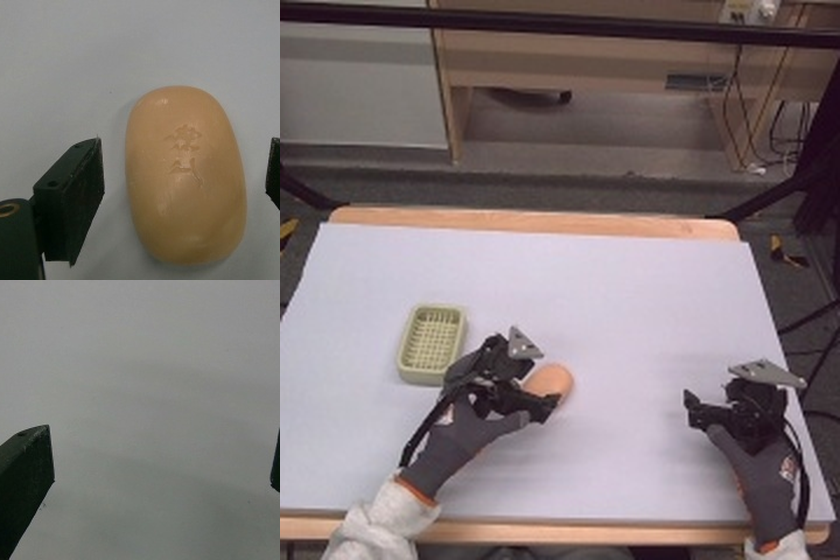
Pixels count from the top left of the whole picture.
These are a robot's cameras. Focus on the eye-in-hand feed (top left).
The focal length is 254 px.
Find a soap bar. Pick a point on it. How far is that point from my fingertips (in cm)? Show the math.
Where the fingertips would meet: at (180, 156), depth ≈ 11.4 cm
Soap bar: at (183, 175), depth ≈ 11.7 cm
Ahead = object depth - fingertip depth = 11.7 - 11.4 = 0.3 cm
Right of the fingertips ≈ 0.2 cm
Down from the fingertips ≈ 0.9 cm
Straight-line distance = sqrt(ahead^2 + right^2 + down^2) = sqrt(0.3^2 + 0.2^2 + 0.9^2) = 1.0 cm
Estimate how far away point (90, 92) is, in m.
0.162
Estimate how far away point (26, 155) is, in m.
0.144
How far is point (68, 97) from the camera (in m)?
0.160
